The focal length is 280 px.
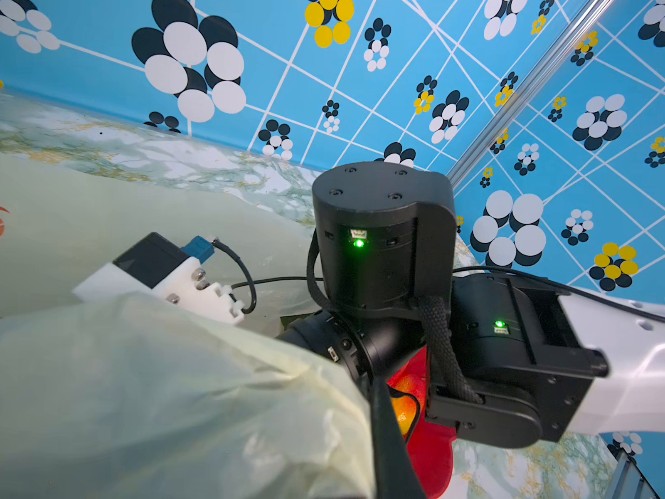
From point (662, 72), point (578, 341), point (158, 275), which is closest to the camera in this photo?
point (578, 341)

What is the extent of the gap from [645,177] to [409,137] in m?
0.517

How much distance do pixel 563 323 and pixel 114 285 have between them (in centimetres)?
22.4

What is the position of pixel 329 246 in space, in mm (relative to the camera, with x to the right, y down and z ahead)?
(0, -2, 132)

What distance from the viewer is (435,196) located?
11.5 cm

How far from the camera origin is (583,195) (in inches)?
23.14

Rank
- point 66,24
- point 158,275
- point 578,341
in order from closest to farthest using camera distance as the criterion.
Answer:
point 578,341
point 158,275
point 66,24

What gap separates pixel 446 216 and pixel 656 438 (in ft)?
2.596

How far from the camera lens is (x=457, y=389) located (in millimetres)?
129

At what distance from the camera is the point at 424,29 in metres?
0.514

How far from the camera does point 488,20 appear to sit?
531 millimetres

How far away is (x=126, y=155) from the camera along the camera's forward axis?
426mm

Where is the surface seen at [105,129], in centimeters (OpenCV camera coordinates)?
(-31.8, -16.1, 43.3)

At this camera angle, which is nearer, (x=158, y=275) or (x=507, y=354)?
(x=507, y=354)

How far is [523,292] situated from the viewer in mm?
151

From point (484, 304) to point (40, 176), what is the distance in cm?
46.7

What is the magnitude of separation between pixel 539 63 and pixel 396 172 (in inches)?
32.50

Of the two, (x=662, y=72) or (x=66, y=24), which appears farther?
(x=662, y=72)

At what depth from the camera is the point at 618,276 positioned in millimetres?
538

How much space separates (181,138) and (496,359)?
1.797 ft

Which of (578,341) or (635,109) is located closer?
(578,341)

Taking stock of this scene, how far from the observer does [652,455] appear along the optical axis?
0.499 meters

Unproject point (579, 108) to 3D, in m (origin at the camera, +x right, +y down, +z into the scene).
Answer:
(0.604, -0.323, 0.591)
